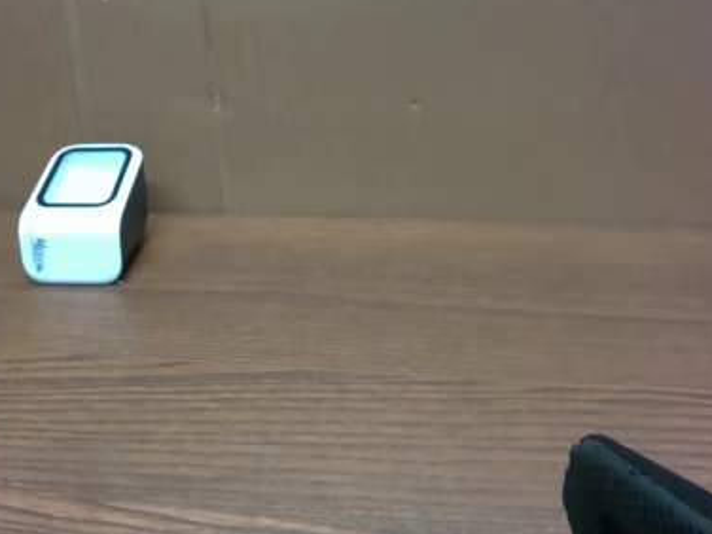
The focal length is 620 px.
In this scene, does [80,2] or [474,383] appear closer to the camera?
[474,383]

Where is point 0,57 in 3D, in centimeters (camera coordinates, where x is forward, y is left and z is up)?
(57.8, 36.4, 21.5)

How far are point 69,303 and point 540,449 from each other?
360 mm

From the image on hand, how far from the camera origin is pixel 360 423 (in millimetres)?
371

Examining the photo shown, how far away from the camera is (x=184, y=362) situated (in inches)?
16.37

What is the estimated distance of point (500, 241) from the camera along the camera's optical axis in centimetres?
59.7

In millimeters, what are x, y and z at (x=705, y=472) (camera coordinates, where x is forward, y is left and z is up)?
(353, -181, -107)

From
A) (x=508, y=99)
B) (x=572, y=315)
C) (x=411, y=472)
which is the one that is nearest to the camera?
(x=411, y=472)

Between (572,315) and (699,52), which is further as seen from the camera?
(699,52)

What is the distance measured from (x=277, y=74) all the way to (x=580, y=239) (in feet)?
1.06

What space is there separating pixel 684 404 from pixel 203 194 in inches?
18.03

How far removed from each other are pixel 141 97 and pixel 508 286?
0.39m

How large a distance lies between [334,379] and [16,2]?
0.48 meters

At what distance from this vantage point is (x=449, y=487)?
1.088ft

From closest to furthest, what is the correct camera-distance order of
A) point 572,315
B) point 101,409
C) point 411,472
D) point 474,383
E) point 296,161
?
point 411,472
point 101,409
point 474,383
point 572,315
point 296,161

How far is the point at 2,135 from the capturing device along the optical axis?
618 millimetres

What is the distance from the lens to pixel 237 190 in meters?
0.63

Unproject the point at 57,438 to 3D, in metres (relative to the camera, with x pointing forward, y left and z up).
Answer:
(0.346, 0.175, -0.101)

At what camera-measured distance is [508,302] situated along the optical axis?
500mm

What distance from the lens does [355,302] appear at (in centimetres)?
49.2

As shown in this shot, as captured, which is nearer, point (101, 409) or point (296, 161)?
point (101, 409)

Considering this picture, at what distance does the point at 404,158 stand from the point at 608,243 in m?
0.20

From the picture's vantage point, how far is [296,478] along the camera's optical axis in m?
0.33
